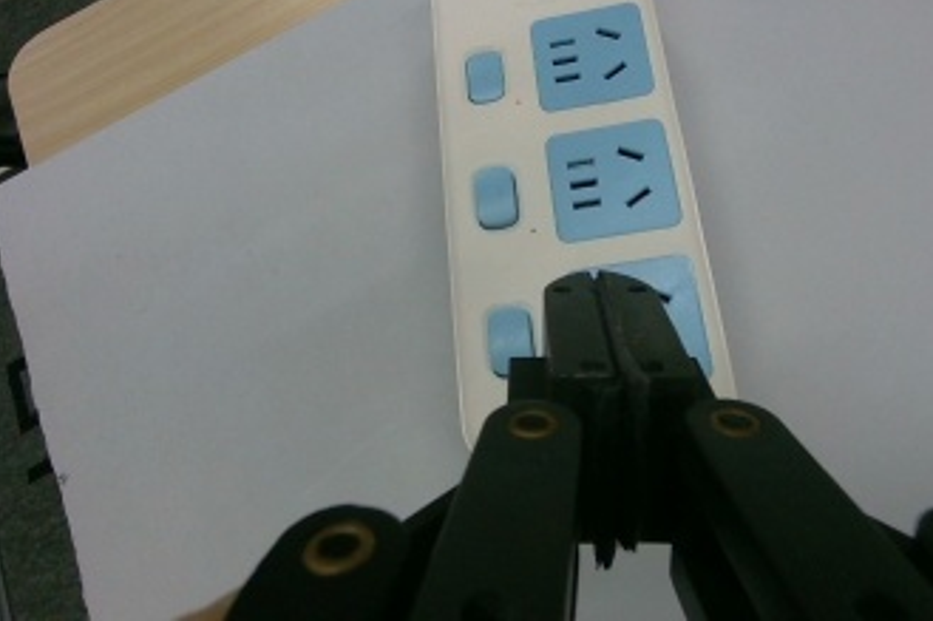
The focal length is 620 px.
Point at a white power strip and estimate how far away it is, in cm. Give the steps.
Pixel: (568, 171)
Opposite edges: (445, 204), (685, 160)
Span in pixels = sqrt((685 - 445)^2 + (204 - 160)^2) = 244 px
Actual span ≈ 6.9 cm
Distance = focal length * actual span / span in pixels = 620 * 6.9 / 244 = 17.5 cm
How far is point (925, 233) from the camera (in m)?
0.189
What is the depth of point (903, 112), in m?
0.202
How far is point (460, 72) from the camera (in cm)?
19.2
